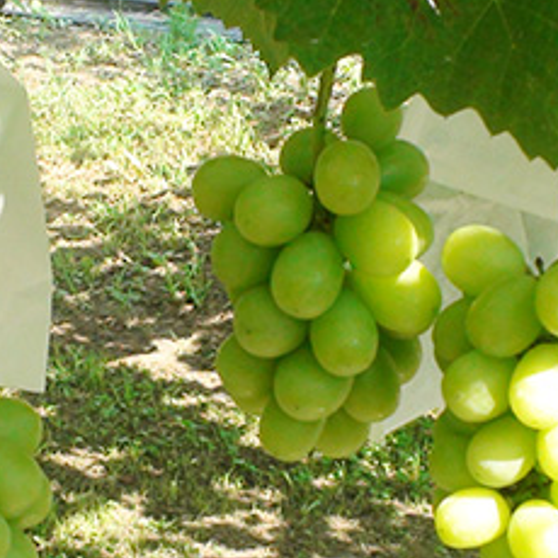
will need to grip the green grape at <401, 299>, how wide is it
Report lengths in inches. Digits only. 1.1
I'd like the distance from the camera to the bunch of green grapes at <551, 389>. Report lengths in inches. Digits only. 31.0
